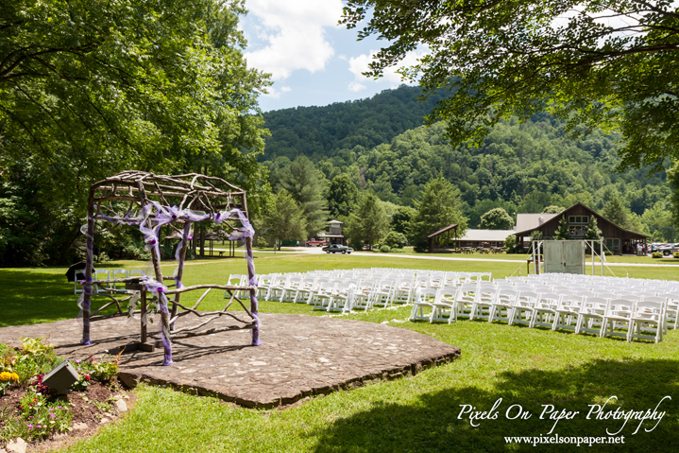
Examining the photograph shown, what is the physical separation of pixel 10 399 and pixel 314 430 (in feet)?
9.79

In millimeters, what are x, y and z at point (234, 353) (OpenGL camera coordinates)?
(-1659, -2003, -6914)

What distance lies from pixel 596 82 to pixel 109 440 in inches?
274

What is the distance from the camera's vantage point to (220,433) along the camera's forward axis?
4211 millimetres

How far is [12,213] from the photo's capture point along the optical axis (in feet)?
77.8

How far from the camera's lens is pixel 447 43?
18.7ft

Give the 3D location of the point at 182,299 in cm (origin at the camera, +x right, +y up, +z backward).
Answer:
(-508, -236, -1416)

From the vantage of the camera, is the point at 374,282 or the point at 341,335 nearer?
the point at 341,335

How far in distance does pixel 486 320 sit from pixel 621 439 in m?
7.10

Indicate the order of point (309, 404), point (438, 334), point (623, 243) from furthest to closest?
point (623, 243)
point (438, 334)
point (309, 404)

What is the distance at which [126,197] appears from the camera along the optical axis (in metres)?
7.54

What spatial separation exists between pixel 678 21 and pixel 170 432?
727 cm

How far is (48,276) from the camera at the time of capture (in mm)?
19750

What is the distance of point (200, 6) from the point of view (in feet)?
50.4

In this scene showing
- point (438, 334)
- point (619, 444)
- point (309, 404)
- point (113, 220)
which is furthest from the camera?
point (438, 334)

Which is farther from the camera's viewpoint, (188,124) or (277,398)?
(188,124)

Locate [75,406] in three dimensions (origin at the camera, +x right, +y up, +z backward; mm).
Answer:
(-2719, -1845, -4492)

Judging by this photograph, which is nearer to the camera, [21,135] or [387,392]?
[387,392]

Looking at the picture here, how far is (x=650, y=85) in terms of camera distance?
17.5 ft

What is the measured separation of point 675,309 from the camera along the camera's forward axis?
10.9 m

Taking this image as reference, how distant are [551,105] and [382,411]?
5.64 meters

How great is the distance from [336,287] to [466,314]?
368cm

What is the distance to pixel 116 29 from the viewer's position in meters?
10.8
